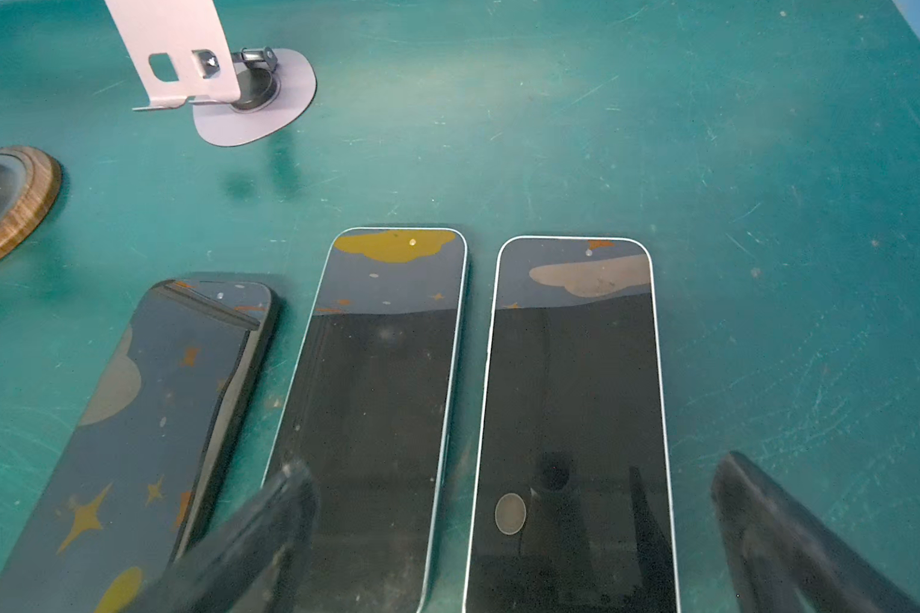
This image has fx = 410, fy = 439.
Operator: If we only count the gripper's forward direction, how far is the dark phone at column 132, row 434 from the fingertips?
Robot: Approx. 64 mm
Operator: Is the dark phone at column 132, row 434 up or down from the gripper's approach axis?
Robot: Down
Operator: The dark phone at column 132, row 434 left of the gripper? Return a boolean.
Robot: True
